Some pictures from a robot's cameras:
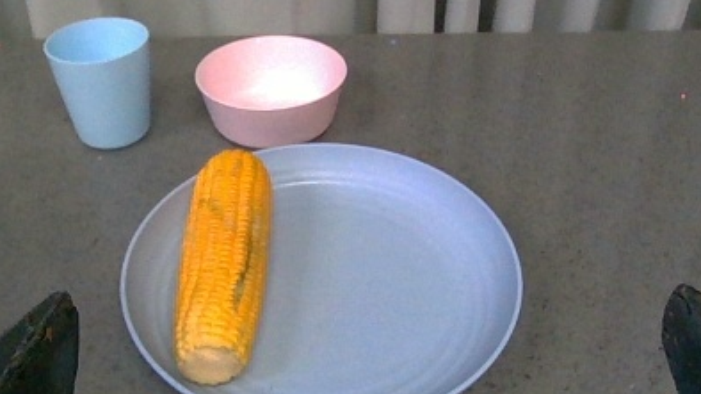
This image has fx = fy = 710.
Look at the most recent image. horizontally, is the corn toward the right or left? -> left
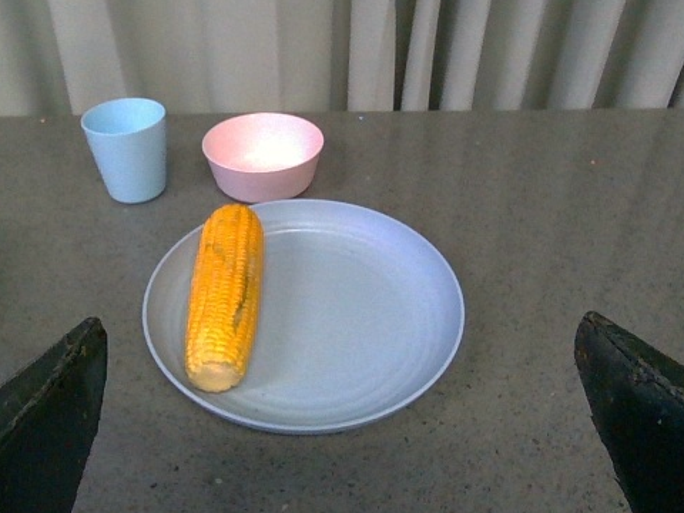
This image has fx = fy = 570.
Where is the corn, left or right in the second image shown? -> left
